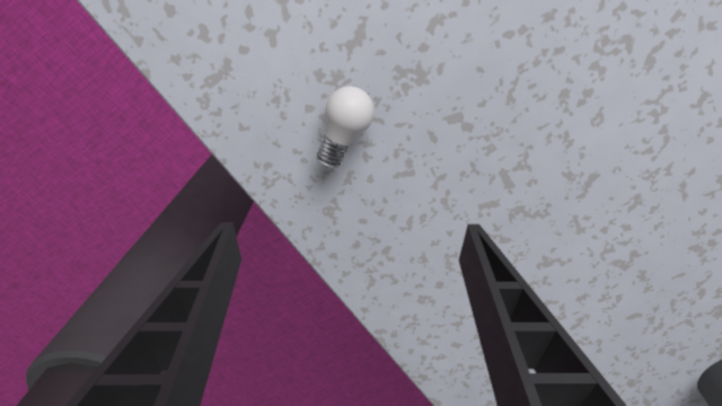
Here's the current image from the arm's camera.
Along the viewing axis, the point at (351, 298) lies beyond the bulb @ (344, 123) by 8.4 cm.
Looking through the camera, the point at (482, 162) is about 22.3 cm away.
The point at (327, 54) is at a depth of 19.5 cm.
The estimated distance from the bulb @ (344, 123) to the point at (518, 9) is 9.7 cm.
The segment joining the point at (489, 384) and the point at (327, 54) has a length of 27.4 cm.
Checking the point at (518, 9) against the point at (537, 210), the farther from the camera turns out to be the point at (537, 210).
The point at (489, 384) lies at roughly 31.5 cm from the camera.
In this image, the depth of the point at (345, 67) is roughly 19.8 cm.
